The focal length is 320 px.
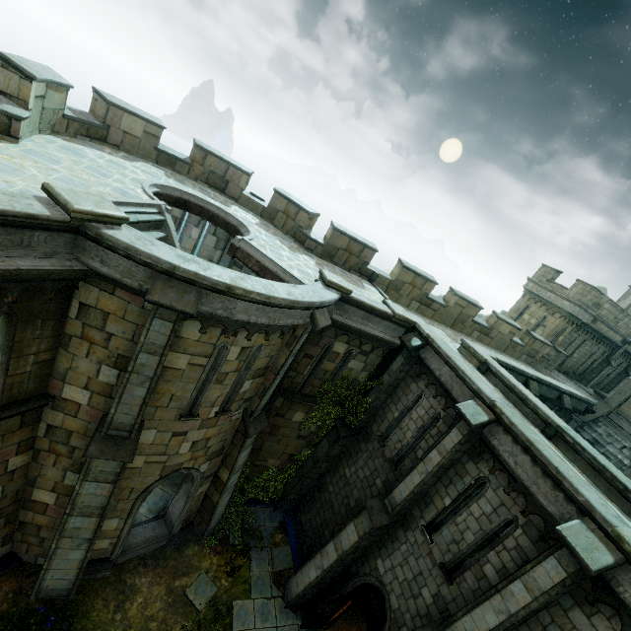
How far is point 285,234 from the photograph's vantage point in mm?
13844

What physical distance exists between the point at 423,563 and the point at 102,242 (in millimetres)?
11226

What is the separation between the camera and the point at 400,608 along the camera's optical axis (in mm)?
8906

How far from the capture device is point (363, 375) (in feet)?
41.5

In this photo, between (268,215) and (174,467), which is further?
(268,215)

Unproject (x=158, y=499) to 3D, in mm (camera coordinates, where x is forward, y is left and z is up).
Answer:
(12258, 6110, -7144)

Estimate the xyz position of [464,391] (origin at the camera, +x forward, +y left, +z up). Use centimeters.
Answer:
(930, -441, -225)

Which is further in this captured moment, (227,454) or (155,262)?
(227,454)

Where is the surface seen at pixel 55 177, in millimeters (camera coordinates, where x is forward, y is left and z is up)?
(6598, 5433, 2876)

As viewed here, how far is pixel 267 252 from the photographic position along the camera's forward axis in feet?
33.0

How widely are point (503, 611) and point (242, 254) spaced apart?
10.7 metres

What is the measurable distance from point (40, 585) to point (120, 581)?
88.6 inches

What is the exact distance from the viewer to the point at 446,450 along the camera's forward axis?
895 cm

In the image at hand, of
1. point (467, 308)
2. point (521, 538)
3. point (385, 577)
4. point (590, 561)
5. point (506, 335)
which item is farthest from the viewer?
point (506, 335)

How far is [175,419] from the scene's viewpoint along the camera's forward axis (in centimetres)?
828

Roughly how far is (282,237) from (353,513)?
11.0 m

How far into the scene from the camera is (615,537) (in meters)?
5.70

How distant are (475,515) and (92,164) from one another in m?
13.8

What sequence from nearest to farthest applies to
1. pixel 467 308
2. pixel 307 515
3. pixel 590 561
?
pixel 590 561 < pixel 307 515 < pixel 467 308

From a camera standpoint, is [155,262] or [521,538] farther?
[521,538]

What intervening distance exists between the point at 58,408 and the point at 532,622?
1138 centimetres

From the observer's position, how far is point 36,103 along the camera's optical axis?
25.1 feet

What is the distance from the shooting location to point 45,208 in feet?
16.5
